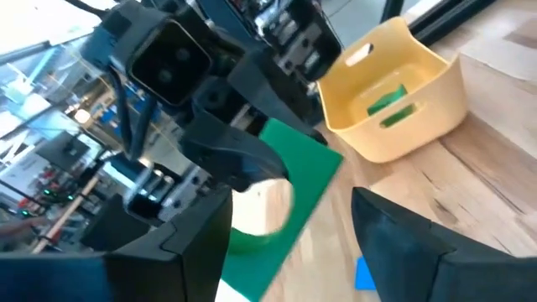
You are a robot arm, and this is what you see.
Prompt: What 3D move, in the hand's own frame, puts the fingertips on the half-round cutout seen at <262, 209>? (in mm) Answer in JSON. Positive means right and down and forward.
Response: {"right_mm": -24, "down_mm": 178, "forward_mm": 285}

